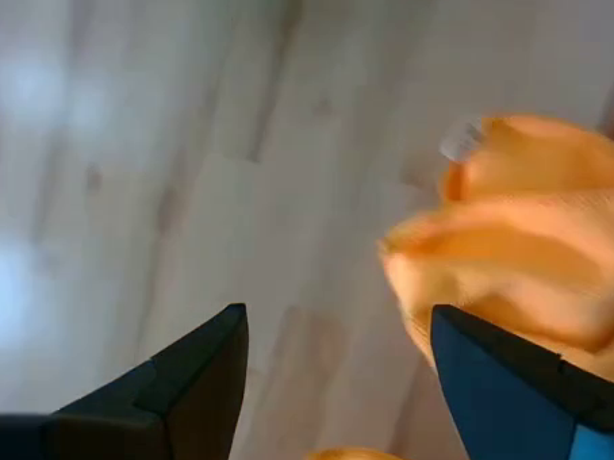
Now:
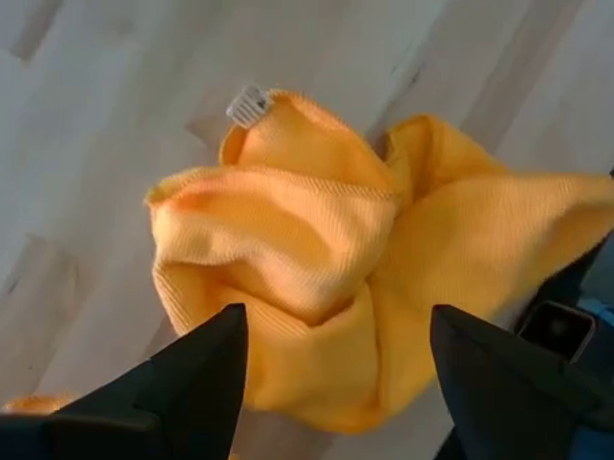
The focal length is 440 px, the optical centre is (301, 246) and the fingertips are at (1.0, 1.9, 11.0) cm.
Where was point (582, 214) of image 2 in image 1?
out of view
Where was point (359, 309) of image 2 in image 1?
out of view
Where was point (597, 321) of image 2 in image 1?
out of view
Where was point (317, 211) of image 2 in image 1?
[570, 226]
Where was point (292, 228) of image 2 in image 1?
[544, 251]
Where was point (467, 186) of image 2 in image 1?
out of view
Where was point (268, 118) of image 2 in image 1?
[484, 146]
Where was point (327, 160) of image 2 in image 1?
[563, 170]
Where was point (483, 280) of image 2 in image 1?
out of view
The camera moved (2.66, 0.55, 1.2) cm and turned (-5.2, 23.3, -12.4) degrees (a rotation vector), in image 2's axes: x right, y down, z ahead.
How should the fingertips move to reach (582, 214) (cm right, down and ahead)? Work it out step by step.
In image 1: out of view, so can't triangulate
Depth ≈ 22.4 cm
Right of the camera ≈ 14.5 cm
Down from the camera ≈ -1.7 cm
Offset = (right, down, depth) − fingertips = (14.5, -1.7, 22.4) − (1.0, 1.9, 11.0) = (13.5, -3.6, 11.4) cm
Between the fingers? no
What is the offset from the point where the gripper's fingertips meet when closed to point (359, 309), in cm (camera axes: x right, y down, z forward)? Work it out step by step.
In image 1: out of view, so can't triangulate
Depth ≈ 22.0 cm
Right of the camera = (x − centre x) × depth ÷ focal length = (359 − 301) × 22.0 ÷ 440 = 2.9 cm
Down from the camera = (y − centre y) × depth ÷ focal length = (309 − 246) × 22.0 ÷ 440 = 3.1 cm
Offset = (right, down, depth) − fingertips = (2.9, 3.1, 22.0) − (1.0, 1.9, 11.0) = (1.9, 1.2, 11.0) cm
Between the fingers? no
